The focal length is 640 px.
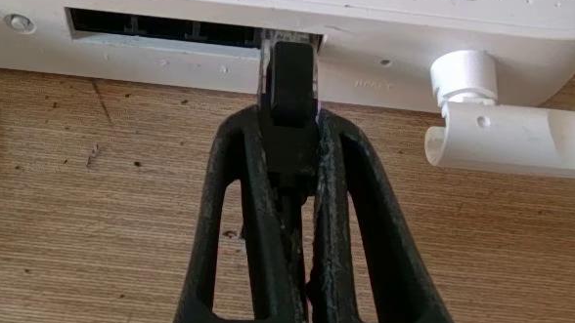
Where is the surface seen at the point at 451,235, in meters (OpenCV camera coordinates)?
(0.038, 0.018, 0.155)

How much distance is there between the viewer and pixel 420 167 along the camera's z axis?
6.42 inches

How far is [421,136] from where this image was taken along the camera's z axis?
0.166 m

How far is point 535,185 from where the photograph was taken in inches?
6.53

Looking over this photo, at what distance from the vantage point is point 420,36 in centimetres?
13.7

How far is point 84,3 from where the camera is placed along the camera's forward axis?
0.426 feet

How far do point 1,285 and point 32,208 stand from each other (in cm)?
1.9

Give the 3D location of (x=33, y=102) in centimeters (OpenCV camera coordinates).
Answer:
(-6.3, -1.5, 15.3)

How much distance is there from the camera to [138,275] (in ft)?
0.453

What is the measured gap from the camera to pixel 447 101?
137mm

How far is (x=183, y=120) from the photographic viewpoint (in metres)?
0.156

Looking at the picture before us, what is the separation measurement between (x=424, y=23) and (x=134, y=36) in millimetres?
64

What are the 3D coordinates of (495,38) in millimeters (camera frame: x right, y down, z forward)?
(43, -26, 137)

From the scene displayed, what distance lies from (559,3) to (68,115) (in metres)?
0.114

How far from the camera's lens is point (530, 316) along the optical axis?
0.149 metres

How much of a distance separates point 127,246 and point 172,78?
4.3 cm

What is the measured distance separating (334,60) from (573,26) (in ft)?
0.164

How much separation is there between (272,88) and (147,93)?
0.048 m
